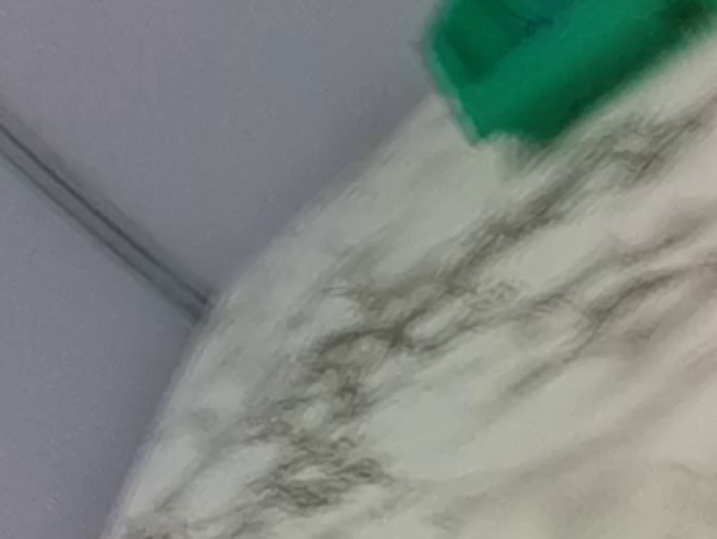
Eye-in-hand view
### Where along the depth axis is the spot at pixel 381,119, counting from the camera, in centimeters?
65.5 centimeters

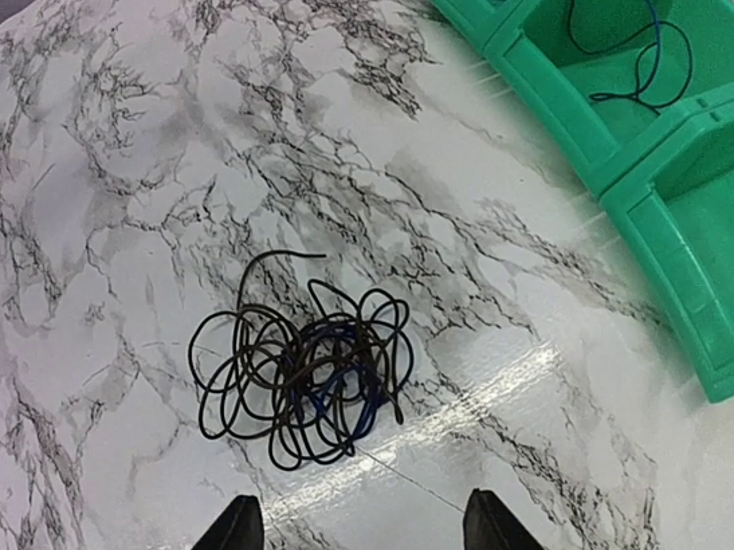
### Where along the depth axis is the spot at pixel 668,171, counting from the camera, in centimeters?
19.3 centimeters

